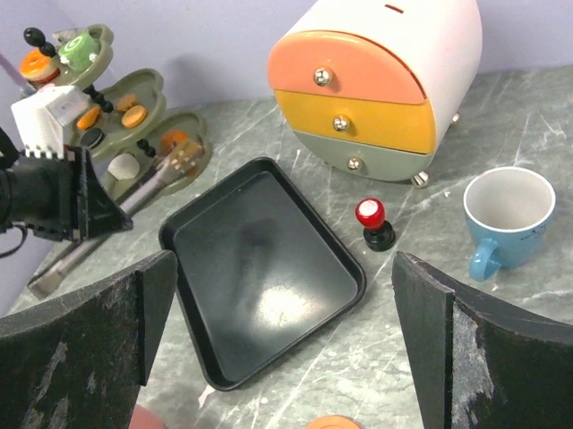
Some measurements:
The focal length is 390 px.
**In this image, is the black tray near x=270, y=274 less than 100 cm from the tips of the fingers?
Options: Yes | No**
Yes

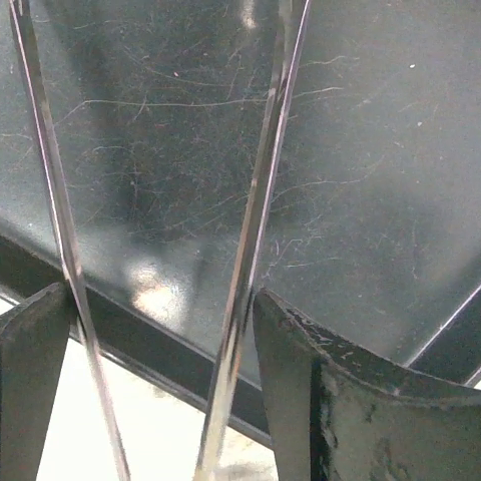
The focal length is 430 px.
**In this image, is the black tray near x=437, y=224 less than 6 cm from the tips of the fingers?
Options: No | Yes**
No

